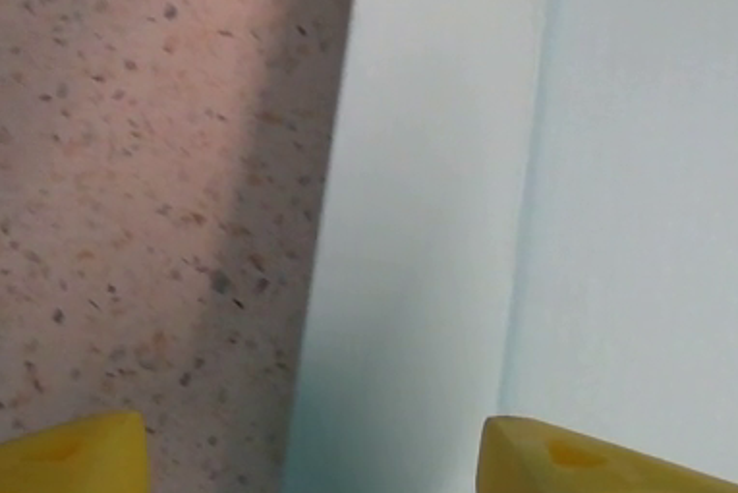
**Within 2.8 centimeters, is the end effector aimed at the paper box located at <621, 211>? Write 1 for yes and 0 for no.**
0

